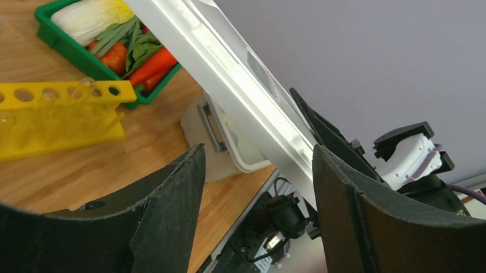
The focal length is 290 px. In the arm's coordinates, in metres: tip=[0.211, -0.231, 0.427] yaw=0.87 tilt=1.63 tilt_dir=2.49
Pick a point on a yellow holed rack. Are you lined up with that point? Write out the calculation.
Yellow holed rack: at (41, 118)
Where the gripper would land if lowered straight down: below the image
Offset right in the image ≈ -0.108 m
Offset up in the image ≈ 0.188 m
Image right, in the arm's axes = (cos(yaw), sin(yaw)) = (cos(0.87), sin(0.87)) = (0.645, 0.764)
Image up, in the arm's axes = (-sin(yaw), cos(yaw)) = (-0.764, 0.645)
Move = offset right × image right + offset up × image up = -0.108 × (0.645, 0.764) + 0.188 × (-0.764, 0.645) = (-0.213, 0.039) m
New position = tip + move = (0.211, -0.231) + (-0.213, 0.039) = (-0.002, -0.192) m
Distance to move = √((-0.213)² + 0.039²) = 0.217 m
Lined up (within 0.02 m)? 0.217 ≥ 0.02, so no
